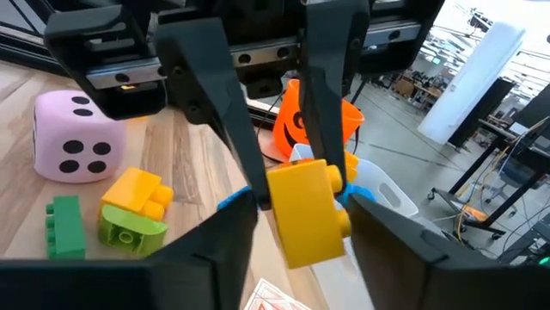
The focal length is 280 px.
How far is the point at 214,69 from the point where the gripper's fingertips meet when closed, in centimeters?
6.5

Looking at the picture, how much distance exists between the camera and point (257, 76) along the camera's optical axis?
15.9cm

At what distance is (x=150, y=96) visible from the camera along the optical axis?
160 millimetres

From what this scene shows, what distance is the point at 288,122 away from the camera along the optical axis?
1.821 feet

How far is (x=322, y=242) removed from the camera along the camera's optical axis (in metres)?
0.09

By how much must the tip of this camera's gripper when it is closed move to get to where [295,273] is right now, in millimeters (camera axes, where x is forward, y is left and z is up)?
(228, -13, -123)

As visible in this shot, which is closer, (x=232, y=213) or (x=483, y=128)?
(x=232, y=213)

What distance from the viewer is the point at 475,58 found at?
13.418ft

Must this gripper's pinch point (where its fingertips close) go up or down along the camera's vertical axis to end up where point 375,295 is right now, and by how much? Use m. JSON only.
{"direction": "down", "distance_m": 0.023}

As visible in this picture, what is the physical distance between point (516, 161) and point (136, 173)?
3419mm

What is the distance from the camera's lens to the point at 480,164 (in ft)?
10.15

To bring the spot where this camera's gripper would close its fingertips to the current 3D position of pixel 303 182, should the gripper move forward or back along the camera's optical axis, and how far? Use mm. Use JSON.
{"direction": "back", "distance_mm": 19}

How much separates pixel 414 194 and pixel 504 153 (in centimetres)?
91.5

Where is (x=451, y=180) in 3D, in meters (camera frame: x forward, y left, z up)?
(3.784, -2.397, -0.329)

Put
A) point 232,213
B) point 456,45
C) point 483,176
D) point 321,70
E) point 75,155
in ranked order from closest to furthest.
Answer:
point 232,213
point 321,70
point 75,155
point 483,176
point 456,45

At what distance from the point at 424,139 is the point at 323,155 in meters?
5.59

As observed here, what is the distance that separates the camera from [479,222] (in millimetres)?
2888

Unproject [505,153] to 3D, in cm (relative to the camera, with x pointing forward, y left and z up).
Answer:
(268.4, -222.8, 2.4)

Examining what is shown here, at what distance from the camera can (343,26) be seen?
4.61 inches

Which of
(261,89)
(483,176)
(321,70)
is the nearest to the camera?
(321,70)

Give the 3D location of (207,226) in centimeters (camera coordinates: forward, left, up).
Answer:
(7.5, 1.8, -1.9)

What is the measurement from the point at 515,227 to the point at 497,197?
437 millimetres

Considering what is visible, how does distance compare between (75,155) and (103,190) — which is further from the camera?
(103,190)

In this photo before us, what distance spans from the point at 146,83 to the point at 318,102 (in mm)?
102

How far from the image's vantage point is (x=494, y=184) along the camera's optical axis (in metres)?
3.44

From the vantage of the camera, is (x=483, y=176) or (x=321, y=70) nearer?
(x=321, y=70)
